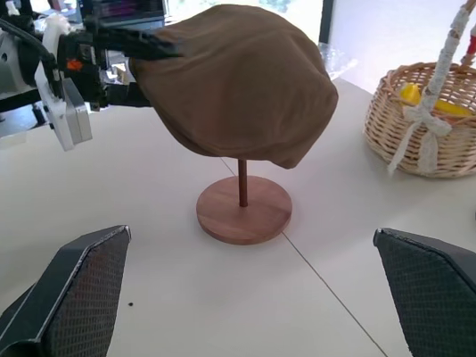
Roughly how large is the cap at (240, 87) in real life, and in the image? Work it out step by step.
Real span ≈ 19.4 cm
Edge pixels: (171, 24), (309, 149)
Apparent span = √((309 − 171)² + (149 − 24)²) = 186 px
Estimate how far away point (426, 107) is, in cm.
46.7
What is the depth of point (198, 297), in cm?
40.8
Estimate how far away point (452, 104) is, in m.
0.617
